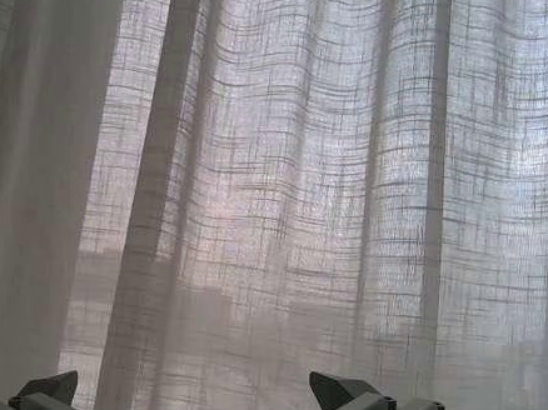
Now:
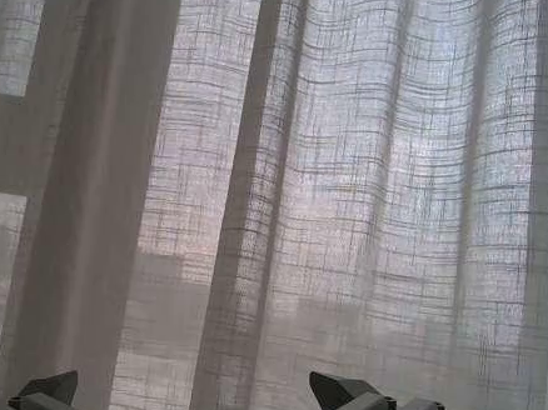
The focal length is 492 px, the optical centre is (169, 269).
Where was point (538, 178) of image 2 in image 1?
[426, 174]
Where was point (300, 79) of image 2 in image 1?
[216, 82]
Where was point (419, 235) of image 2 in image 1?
[329, 232]
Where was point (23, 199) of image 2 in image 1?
out of view
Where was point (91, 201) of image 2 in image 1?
[10, 203]
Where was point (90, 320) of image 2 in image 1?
[8, 318]
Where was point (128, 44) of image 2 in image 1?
[47, 50]
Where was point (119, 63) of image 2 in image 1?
[39, 68]
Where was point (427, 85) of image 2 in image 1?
[337, 87]
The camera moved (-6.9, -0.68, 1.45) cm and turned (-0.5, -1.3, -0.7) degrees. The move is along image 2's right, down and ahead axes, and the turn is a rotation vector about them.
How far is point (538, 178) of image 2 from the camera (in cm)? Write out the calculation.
Same point in image 1: (426, 174)
Lens distortion: too large to triangulate
Depth by eye ≈ 39.3 cm
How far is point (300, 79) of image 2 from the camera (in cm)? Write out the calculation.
Same point in image 1: (216, 82)
Lens distortion: small
Corrected for the turn = (216, 82) rotated by (0.5, 1.3, 0.7) degrees = (230, 77)
Parallax in x = 230 − 300 = -70 px
Pixels from centre = 230 − 169 = 61 px
Depth = (focal length × move right − pixels from centre × move ahead) / parallax = (492 × (-6.9) − 61 × 1.45) / (-70) = (-3394.8 − 88.45) / (-70) = -3483.25 / (-70) = 49.8 cm
